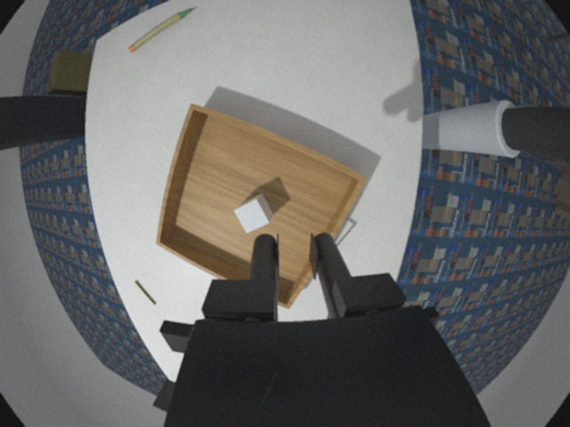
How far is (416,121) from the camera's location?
206 mm

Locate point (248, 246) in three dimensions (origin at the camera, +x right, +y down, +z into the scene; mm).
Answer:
(-50, 45, 276)

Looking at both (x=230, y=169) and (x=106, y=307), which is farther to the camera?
(x=106, y=307)

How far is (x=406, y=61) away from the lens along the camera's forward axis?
0.183 meters

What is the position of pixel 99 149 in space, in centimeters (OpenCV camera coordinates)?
(-33.6, -11.7, 26.0)

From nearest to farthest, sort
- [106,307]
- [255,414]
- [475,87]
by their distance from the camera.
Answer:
[255,414]
[475,87]
[106,307]

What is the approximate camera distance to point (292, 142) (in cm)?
20.3

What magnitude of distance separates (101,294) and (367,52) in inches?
111.40

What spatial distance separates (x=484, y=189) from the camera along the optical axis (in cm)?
88.9

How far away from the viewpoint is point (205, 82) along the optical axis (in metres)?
0.218

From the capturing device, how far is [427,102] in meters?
0.811

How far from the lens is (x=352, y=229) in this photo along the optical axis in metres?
0.255

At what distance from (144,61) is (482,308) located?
2483mm

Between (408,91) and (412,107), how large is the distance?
0.021m

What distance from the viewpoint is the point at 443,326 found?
4.044 feet

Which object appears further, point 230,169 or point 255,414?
point 230,169

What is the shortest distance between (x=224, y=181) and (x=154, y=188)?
0.397 feet
